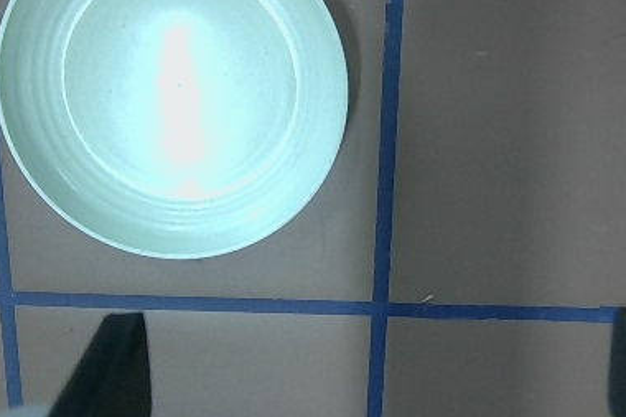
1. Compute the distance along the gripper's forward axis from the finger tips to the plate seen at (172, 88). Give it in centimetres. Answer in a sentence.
Projected onto the approach axis, the distance from the fingertips to the plate seen at (172, 88) comes to 29.2 cm.
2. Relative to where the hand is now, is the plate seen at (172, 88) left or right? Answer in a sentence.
In the photo, the plate seen at (172, 88) is found to the left of the gripper.
